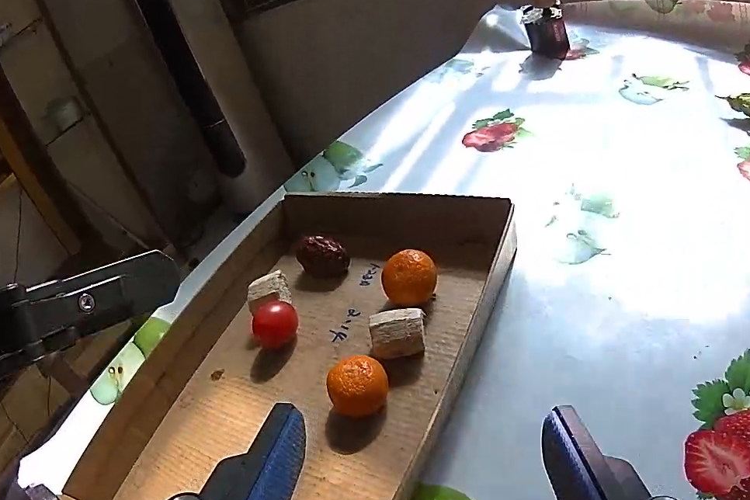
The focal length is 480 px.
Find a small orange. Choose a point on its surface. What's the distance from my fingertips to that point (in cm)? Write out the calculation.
Where the fingertips would meet: pixel (425, 418), depth: about 12.9 cm
Small orange: pixel (409, 279), depth: about 28.7 cm
Forward = object depth - fingertip depth = 28.7 - 12.9 = 15.8 cm
Right of the fingertips: about -0.8 cm
Down from the fingertips: about -4.2 cm
Straight-line distance = sqrt(forward^2 + right^2 + down^2) = sqrt(15.8^2 + (-0.8)^2 + (-4.2)^2) = 16.4 cm
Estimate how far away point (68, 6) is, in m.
1.209
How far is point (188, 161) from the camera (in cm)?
187.1
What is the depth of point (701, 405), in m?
0.203
